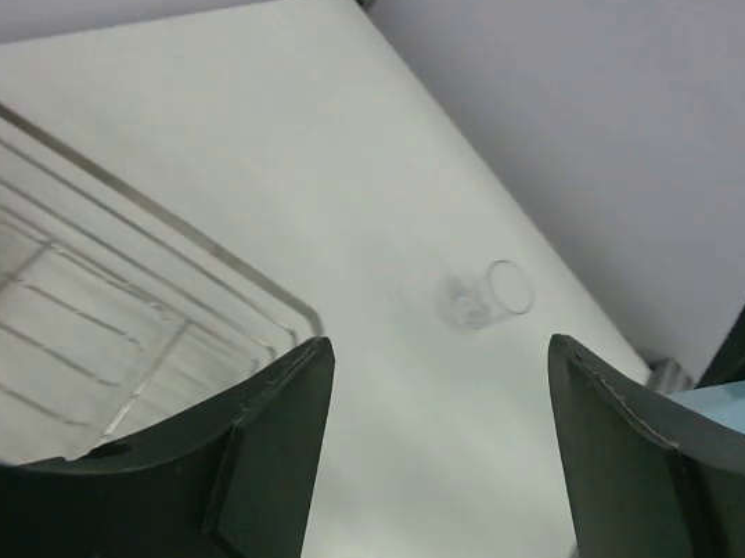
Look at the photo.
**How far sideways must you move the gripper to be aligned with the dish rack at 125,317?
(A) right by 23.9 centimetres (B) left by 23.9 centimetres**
B

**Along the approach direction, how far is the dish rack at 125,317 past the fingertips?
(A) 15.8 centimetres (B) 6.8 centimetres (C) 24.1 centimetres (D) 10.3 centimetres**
A

